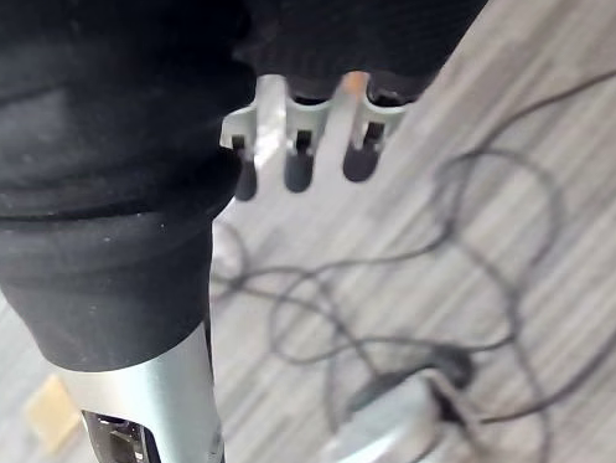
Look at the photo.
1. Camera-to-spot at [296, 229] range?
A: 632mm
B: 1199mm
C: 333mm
A
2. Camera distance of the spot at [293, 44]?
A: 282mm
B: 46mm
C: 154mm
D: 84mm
D
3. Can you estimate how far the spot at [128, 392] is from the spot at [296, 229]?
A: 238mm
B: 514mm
B
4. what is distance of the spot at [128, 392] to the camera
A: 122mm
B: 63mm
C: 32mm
A
